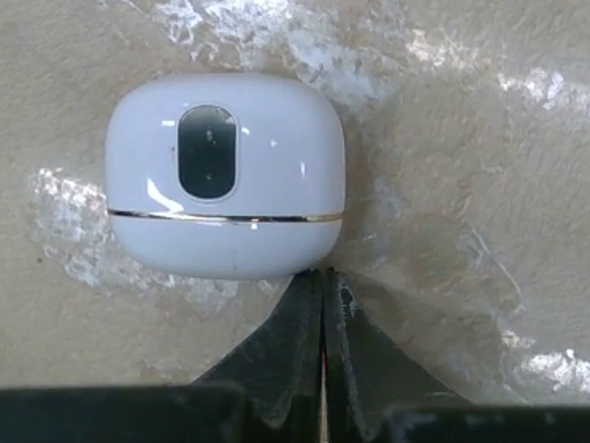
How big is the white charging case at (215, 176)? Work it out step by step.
True size ≈ 5.2 cm
Opposite edges: (107, 176), (344, 176)
Apparent size = 344 - 107 = 237 px
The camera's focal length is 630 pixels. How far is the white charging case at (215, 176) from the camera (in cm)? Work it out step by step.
Depth = focal length · true size / apparent size = 630 · 5.2 / 237 = 13.8 cm
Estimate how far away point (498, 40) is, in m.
0.14
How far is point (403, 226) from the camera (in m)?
0.15
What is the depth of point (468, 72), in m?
0.14
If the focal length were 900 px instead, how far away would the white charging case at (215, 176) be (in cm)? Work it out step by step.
Depth = focal length · true size / apparent size = 900 · 5.2 / 237 = 19.7 cm
